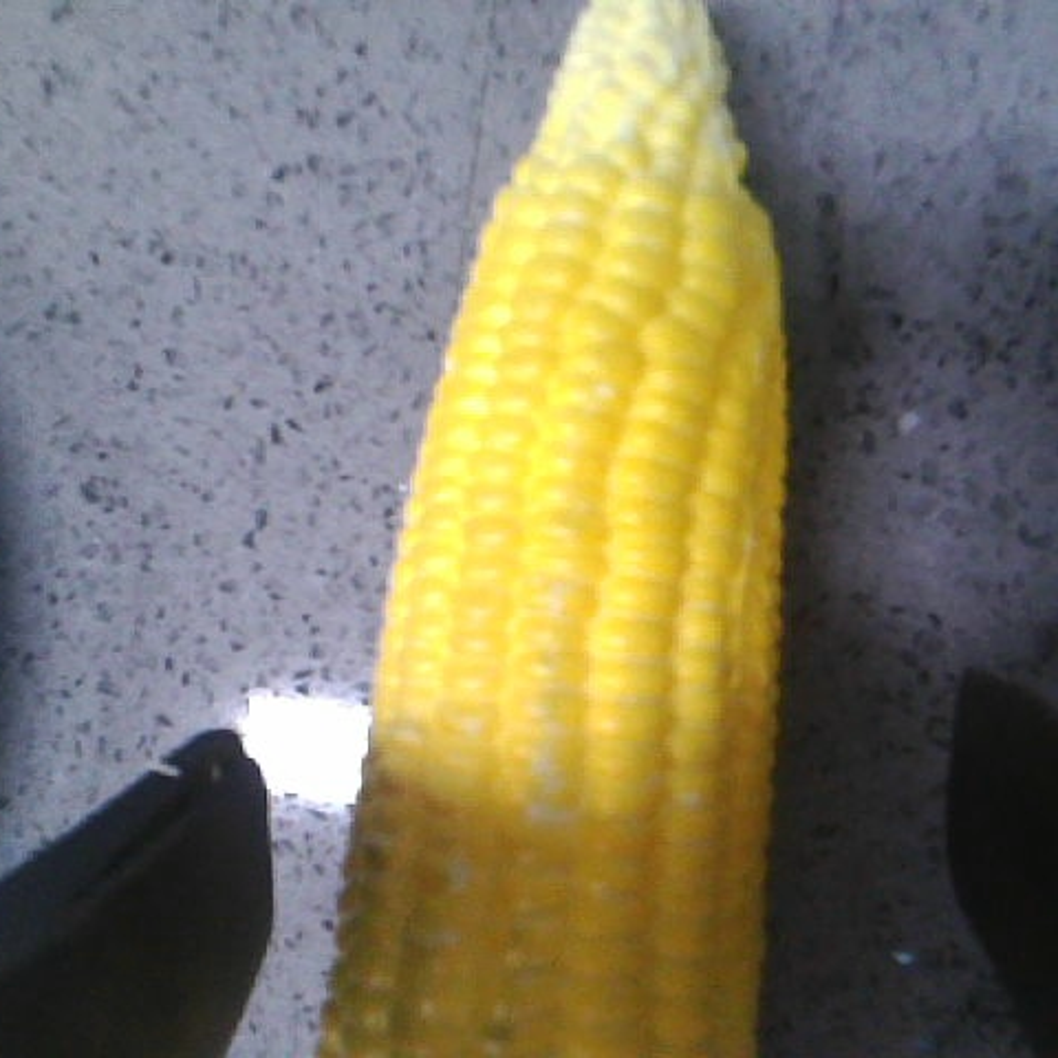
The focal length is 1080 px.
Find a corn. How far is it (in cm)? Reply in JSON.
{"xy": [554, 891], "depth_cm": 10.5}
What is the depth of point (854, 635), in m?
0.149
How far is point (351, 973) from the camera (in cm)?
11.1
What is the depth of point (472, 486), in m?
0.117
